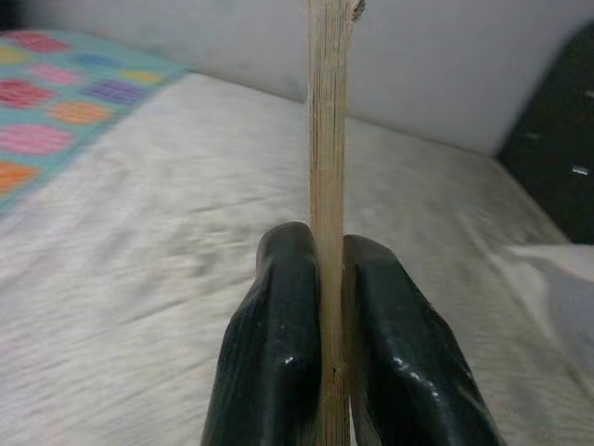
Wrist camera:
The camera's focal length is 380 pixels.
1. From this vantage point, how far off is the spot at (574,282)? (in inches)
26.6 inches from the camera.
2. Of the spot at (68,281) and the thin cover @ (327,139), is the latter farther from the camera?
No
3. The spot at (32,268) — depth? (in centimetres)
Estimated at 51.2 centimetres.
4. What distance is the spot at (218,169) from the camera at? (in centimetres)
It's about 84.8 centimetres away.
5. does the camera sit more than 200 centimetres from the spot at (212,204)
No
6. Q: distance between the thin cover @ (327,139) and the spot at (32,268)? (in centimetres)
56.6 centimetres
